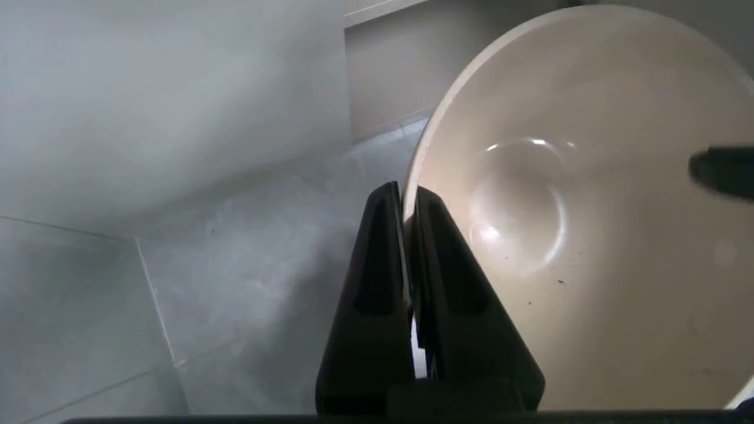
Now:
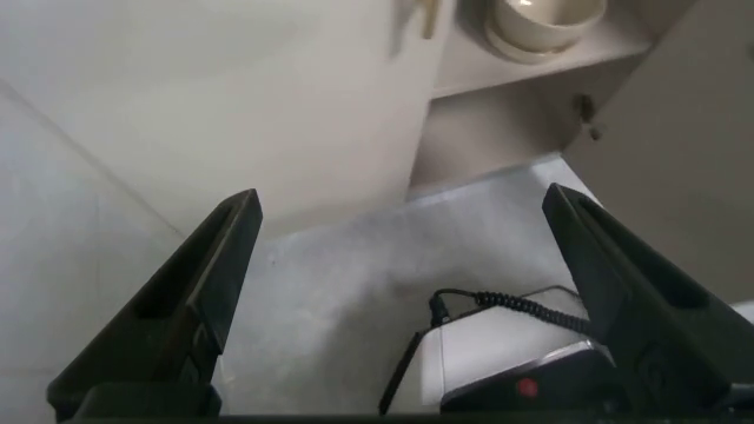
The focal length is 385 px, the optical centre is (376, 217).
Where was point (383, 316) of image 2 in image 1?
[343, 278]
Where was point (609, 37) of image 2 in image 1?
out of view
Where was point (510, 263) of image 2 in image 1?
hidden
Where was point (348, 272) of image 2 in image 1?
[299, 233]
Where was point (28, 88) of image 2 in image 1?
out of view
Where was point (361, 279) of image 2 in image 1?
[315, 240]
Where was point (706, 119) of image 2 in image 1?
[734, 18]
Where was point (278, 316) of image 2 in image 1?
[225, 290]
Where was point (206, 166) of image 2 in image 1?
[42, 157]
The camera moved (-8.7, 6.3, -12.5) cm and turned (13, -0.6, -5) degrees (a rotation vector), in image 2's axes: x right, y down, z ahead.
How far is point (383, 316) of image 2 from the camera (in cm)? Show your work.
Match in image 1: (343, 278)
Lens distortion: small
Without the rotation = (343, 278) rotated by (-13, 0.6, 5) degrees = (336, 369)
Shift in y = 369 − 316 = 53 px
Pixels from centre = 369 − 217 = 152 px
Depth = (focal length × move down − pixels from centre × move ahead) / shift = (385 × 6.3 − 152 × (-12.5)) / 53 = (2425.5 − (-1900)) / 53 = 4325.5 / 53 = 81.6 cm
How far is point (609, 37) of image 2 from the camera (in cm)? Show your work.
Match in image 1: out of view, so can't triangulate
Depth by eye ≈ 60.3 cm
